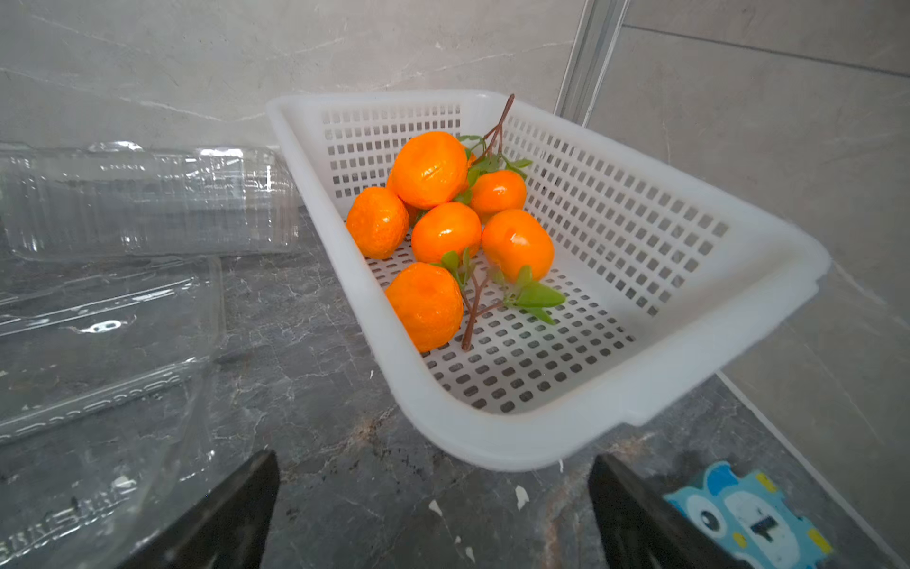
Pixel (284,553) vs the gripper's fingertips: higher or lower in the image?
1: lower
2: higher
1: lower
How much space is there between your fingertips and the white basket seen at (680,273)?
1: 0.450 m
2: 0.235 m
2: 0.235 m
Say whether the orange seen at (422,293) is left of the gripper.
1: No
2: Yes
2: Yes
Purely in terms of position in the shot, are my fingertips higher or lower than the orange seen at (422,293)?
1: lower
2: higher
1: lower
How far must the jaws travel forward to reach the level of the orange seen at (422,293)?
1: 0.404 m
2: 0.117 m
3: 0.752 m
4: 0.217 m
2: 0.117 m
